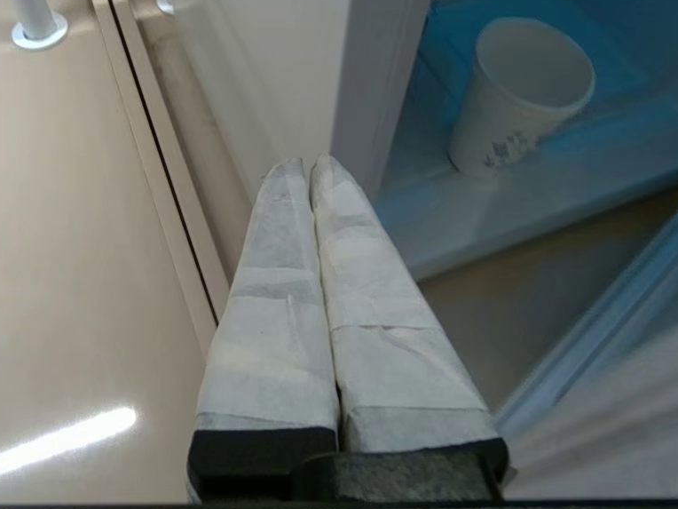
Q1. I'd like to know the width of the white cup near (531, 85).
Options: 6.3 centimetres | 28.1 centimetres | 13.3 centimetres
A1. 6.3 centimetres

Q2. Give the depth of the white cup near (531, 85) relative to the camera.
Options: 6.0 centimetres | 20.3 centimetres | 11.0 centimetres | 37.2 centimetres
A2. 37.2 centimetres

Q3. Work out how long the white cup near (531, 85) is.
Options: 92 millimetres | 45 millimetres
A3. 92 millimetres

